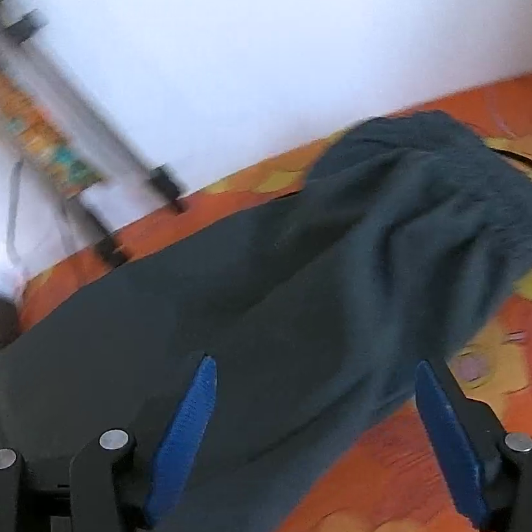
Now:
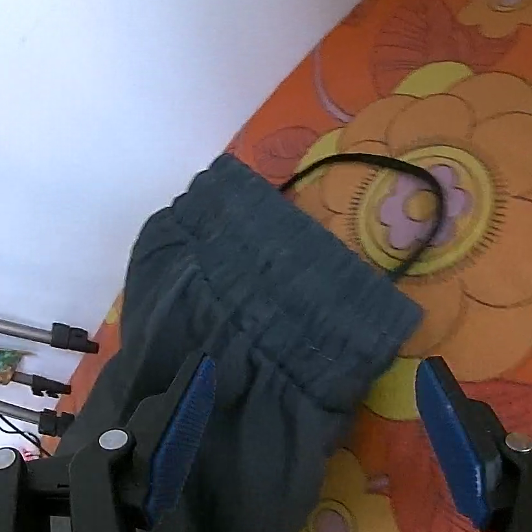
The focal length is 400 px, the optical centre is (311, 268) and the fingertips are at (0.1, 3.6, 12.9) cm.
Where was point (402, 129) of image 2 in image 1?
out of view
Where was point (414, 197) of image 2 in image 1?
out of view
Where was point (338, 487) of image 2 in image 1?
[483, 338]
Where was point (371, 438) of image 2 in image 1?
[514, 309]
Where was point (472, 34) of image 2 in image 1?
out of view
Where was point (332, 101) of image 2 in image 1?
[503, 121]
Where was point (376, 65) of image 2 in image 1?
out of view
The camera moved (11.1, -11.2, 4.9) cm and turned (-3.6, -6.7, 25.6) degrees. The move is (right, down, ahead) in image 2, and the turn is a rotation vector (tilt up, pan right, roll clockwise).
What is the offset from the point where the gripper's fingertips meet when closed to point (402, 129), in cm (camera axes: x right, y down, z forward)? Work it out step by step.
In image 1: out of view, so can't triangulate
Depth ≈ 18.1 cm
Right of the camera ≈ 4.4 cm
Down from the camera ≈ -6.7 cm
Offset = (right, down, depth) - fingertips = (4.4, -6.7, 18.1) - (0.1, 3.6, 12.9) = (4.3, -10.3, 5.2) cm
Between the fingers? no
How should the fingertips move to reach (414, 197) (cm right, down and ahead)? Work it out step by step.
In image 1: out of view, so can't triangulate
Depth ≈ 16.5 cm
Right of the camera ≈ 4.4 cm
Down from the camera ≈ -3.0 cm
Offset = (right, down, depth) - fingertips = (4.4, -3.0, 16.5) - (0.1, 3.6, 12.9) = (4.3, -6.6, 3.6) cm
Between the fingers? no
